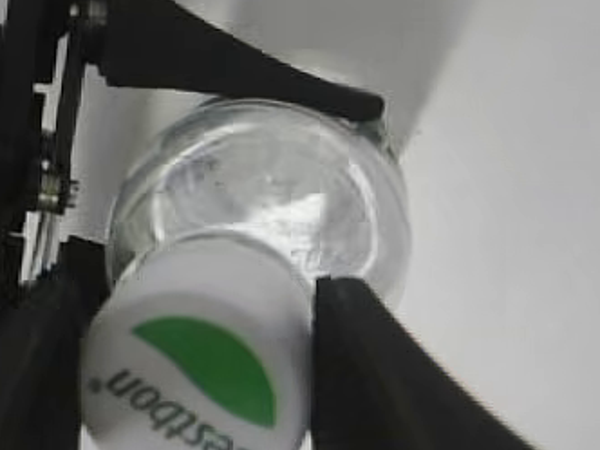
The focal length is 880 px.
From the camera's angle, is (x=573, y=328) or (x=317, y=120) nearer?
(x=317, y=120)

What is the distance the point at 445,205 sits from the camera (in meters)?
0.28

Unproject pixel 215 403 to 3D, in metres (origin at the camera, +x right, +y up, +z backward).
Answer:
(-0.011, -0.022, -0.113)

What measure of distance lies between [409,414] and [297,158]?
9.5 cm

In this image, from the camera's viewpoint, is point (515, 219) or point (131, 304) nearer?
point (131, 304)

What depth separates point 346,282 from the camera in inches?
4.58

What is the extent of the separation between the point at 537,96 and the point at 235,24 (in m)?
0.09

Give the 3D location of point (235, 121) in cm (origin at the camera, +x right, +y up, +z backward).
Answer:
(-1.3, 2.1, -17.8)

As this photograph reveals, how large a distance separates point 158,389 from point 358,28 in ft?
0.59

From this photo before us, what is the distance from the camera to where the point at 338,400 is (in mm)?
105

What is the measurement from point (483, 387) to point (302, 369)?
0.20 metres

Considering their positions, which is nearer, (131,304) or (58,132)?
(131,304)

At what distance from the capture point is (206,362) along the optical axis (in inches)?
4.40

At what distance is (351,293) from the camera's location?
112mm

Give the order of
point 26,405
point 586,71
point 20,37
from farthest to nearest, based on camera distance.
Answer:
point 586,71 → point 20,37 → point 26,405

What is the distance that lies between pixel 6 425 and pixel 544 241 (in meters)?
0.23

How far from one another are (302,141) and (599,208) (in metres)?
0.14

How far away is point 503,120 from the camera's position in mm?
274

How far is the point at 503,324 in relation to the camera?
0.29m

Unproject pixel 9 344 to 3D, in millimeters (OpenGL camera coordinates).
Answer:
(-32, -13, -96)

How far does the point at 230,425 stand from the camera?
0.373 feet

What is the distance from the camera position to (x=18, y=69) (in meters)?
0.17

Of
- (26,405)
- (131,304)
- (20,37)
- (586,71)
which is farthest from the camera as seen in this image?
(586,71)
